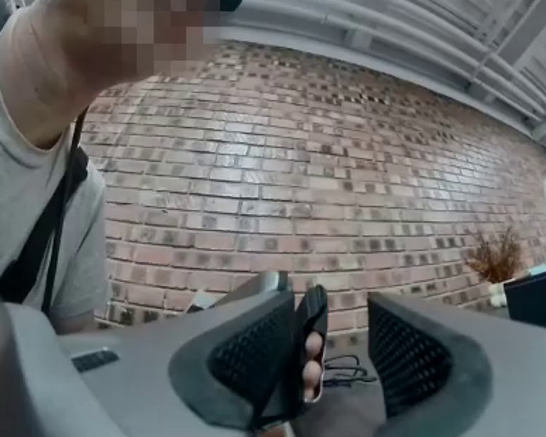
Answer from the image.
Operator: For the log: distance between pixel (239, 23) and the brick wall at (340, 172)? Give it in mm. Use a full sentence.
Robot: A string stretched from pixel (239, 23) to the brick wall at (340, 172) would measure 1751 mm.
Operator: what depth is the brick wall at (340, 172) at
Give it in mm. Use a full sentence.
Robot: The camera sees the brick wall at (340, 172) at a depth of 778 mm.
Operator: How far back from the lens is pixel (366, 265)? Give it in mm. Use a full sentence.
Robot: The distance between the camera and pixel (366, 265) comes out to 640 mm.
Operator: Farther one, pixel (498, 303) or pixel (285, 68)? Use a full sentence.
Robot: Looking at pixel (498, 303) and pixel (285, 68), the one further back is pixel (285, 68).
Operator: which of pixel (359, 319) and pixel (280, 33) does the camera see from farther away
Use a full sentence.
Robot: Of pixel (359, 319) and pixel (280, 33), the one sitting further away is pixel (280, 33).
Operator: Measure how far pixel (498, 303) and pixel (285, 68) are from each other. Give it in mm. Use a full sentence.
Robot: As the crow flies, pixel (498, 303) to pixel (285, 68) is 1464 mm.
